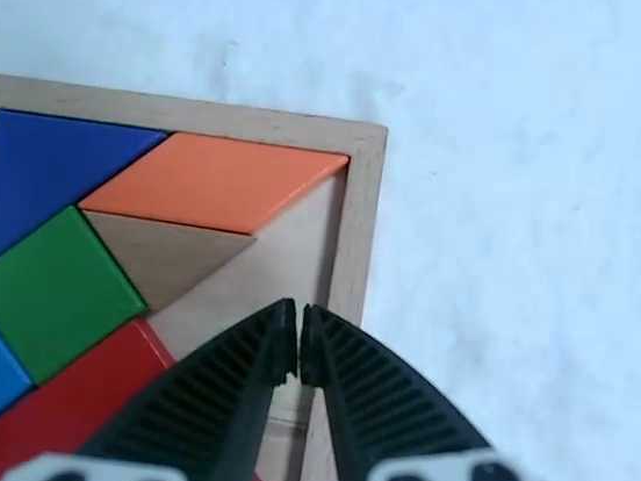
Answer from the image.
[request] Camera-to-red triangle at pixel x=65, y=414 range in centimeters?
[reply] Maybe 13.6 centimeters.
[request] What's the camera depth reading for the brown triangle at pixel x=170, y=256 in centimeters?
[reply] It's roughly 14.9 centimeters from the lens.
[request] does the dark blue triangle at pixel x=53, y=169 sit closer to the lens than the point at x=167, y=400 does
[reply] no
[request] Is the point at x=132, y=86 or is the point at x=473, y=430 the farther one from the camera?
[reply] Looks like the point at x=132, y=86.
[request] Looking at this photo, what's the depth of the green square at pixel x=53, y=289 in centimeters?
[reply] Looks like 14.7 centimeters.
